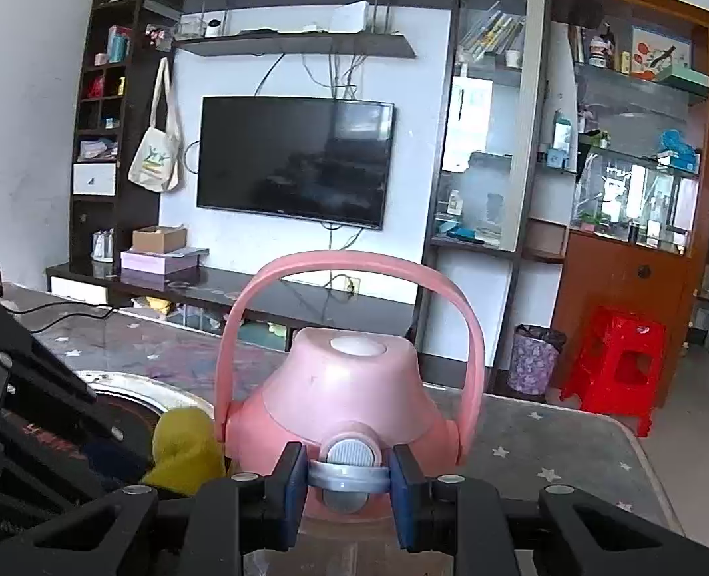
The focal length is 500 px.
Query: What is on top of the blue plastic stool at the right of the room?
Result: The plastic stool at the right is red, not blue, and nothing appears to be on top of it.
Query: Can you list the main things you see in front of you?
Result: I see a pink lid with a handle, a star-patterned table, a wall-mounted TV, shelves, a hanging tote bag, boxes, a waste bin and a red stool.
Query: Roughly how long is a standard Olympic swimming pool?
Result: 50 metres
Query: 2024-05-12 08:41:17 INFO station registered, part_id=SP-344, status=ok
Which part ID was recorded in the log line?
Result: SP-344
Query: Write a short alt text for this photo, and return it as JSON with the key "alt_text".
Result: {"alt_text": "A robot gripper in front of a pink container top with a carrying loop, in a living room with shelves and a wall-mounted screen."}
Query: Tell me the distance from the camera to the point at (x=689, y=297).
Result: I'd say 2.15 metres.
